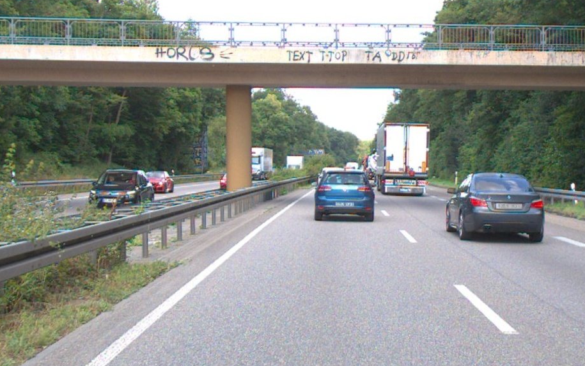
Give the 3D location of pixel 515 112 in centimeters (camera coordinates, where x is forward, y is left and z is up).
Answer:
(7371, -1611, 486)

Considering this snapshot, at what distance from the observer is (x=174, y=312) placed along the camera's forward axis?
10.8 m

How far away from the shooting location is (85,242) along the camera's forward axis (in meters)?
12.2

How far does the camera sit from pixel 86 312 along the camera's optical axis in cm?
1027

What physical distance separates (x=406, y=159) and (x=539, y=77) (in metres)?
15.5

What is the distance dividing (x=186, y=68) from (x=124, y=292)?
1216 inches

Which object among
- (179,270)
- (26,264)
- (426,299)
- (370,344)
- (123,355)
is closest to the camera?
(123,355)

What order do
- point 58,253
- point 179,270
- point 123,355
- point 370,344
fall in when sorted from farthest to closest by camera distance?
point 179,270 → point 58,253 → point 370,344 → point 123,355

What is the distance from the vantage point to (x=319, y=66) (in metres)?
42.1

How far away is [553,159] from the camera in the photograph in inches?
2122

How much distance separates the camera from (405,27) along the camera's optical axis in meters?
41.4

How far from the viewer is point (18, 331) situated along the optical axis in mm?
8949

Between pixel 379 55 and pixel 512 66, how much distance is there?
557 centimetres

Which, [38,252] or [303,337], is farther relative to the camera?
[38,252]

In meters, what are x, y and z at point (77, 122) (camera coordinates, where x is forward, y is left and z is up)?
(78.24, 16.12, 4.33)

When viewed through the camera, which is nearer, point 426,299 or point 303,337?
point 303,337

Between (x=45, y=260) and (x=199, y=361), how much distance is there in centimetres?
300

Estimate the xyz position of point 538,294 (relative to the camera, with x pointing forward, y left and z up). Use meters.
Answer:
(12.91, -3.11, -1.34)

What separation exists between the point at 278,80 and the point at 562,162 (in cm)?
1669

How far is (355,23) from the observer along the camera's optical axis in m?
41.3

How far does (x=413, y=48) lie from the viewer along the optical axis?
41475mm

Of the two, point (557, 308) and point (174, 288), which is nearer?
point (557, 308)

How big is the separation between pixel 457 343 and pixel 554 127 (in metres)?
45.7
